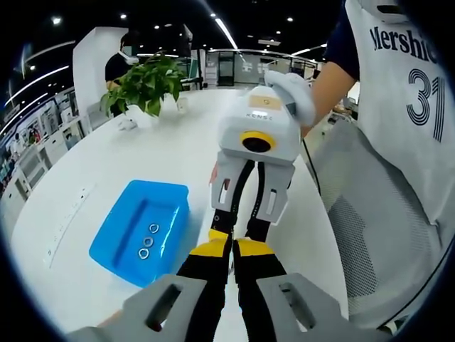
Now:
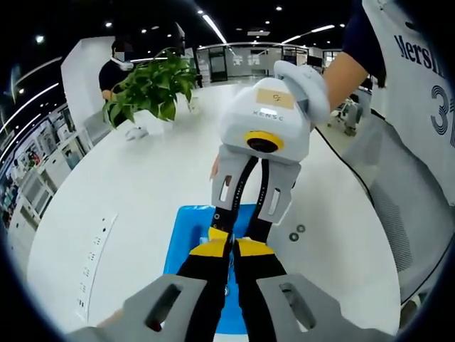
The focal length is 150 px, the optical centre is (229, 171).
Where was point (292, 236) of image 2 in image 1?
hidden
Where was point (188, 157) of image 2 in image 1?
[160, 149]
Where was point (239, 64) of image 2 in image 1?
[248, 71]
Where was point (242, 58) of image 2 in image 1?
[251, 66]
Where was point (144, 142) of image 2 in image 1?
[133, 133]
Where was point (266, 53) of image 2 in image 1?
[276, 64]
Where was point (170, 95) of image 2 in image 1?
[157, 94]
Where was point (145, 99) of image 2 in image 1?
[136, 95]
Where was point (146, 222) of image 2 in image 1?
[112, 194]
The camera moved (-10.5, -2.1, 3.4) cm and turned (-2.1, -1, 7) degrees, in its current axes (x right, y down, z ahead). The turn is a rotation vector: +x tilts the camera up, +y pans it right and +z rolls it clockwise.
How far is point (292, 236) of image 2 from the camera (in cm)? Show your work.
Match in image 1: hidden, so can't triangulate
Estimated depth ≈ 20.8 cm
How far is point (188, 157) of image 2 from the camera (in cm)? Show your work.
Match in image 1: (160, 149)
Lens distortion: too large to triangulate
Estimated depth ≈ 40.5 cm
